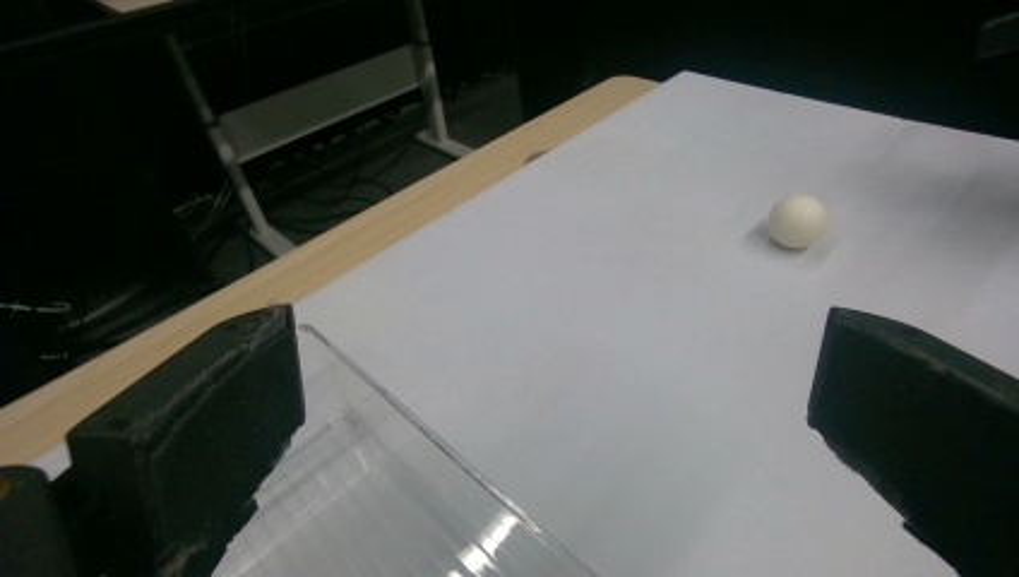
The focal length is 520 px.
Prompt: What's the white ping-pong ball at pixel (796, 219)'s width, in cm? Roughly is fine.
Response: Roughly 4 cm

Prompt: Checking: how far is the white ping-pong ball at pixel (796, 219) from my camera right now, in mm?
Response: Roughly 377 mm

